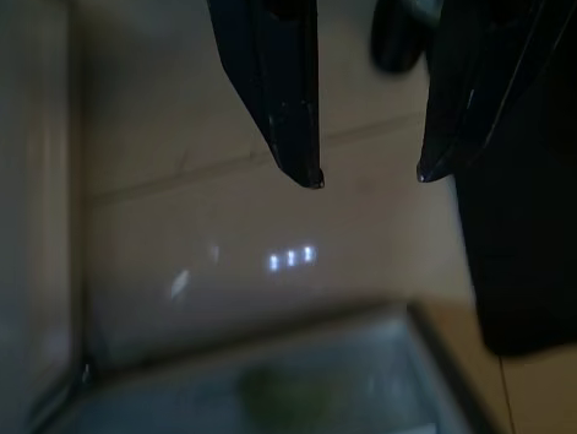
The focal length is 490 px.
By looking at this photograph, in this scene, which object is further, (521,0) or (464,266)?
(464,266)

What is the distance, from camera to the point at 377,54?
0.653 meters

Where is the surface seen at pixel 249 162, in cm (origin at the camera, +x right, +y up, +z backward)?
(-5.4, 7.6, -69.5)

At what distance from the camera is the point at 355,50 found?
66.1cm

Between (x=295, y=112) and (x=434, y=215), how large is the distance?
63.1 centimetres

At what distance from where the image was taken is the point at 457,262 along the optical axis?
0.686m

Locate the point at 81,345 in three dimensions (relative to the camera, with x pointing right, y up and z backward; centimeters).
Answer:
(-29.0, -18.1, -69.9)

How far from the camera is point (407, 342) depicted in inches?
21.93

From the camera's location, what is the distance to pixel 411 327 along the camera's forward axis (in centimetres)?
57.1

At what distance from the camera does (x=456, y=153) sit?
0.091 m

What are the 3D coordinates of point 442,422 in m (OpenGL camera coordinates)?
(0.129, -0.171, -0.389)

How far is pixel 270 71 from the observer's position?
0.077m

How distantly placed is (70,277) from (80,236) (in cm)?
6.0

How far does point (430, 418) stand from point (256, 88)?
41.1 centimetres

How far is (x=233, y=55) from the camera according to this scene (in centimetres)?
7.5

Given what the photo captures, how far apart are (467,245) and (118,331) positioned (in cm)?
52.1

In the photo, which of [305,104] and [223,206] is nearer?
[305,104]

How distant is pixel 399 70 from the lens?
659 millimetres

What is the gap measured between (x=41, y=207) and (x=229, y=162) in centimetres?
24.5

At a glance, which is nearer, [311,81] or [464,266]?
[311,81]

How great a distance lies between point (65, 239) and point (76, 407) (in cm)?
21.8
